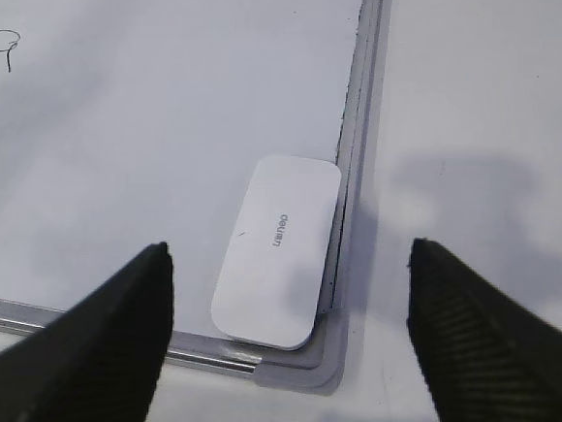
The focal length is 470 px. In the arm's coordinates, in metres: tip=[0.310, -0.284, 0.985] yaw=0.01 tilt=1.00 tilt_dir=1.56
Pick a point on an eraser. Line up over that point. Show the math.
Eraser: at (276, 250)
Going straight down, the gripper lands at: (273, 396)
Error right in the picture ≈ 0.002 m
Error up in the picture ≈ 0.086 m
Picture right, in the arm's axes = (cos(yaw), sin(yaw)) = (cos(0.01), sin(0.01)) = (1.000, 0.010)
Picture up, in the arm's axes = (-sin(yaw), cos(yaw)) = (-0.010, 1.000)
Move = error right × picture right + error up × picture up = 0.002 × (1.000, 0.010) + 0.086 × (-0.010, 1.000) = (0.001, 0.086) m
Target = tip + move = (0.310, -0.284) + (0.001, 0.086) = (0.311, -0.198) m
Length of the move = √(0.001² + 0.086²) = 0.086 m
Already lined up (within 0.02 m)? 0.086 ≥ 0.02, so no
